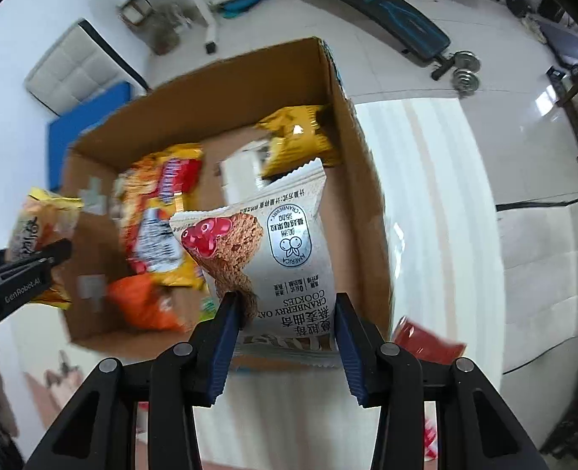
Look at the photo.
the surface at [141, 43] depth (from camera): 45.7in
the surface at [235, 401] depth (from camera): 10.6in
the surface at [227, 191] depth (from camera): 9.9in
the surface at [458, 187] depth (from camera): 9.5in
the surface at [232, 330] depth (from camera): 3.7in
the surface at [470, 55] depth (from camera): 30.3in
